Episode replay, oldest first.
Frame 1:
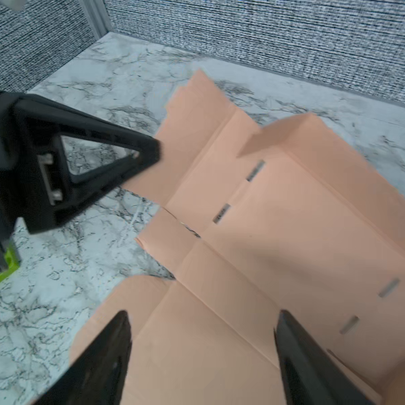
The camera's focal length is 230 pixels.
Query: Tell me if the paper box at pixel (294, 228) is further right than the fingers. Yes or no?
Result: yes
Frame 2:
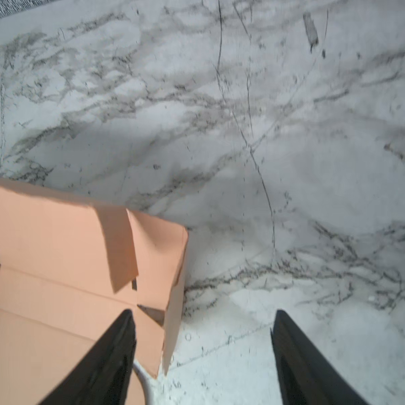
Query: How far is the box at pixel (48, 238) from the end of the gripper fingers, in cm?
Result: approx. 15.0 cm
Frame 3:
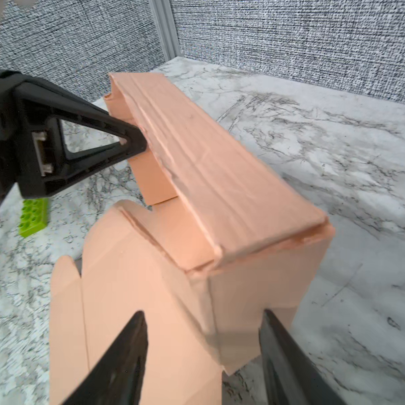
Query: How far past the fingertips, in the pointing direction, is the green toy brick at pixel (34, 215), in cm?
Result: approx. 21.3 cm
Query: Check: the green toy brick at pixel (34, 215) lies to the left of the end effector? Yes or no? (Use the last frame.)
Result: yes
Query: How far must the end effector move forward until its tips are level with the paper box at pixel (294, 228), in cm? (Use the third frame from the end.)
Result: approx. 9.3 cm
